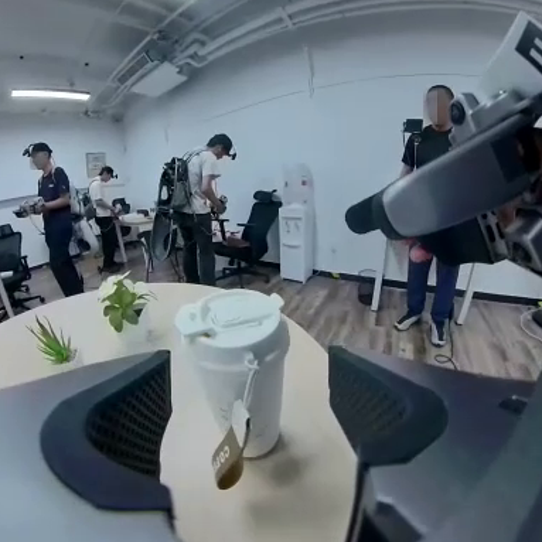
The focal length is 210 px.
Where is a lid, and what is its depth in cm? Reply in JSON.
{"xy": [229, 320], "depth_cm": 14.8}
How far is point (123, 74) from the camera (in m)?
2.341
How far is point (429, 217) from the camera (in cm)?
6.3
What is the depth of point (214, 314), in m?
0.155
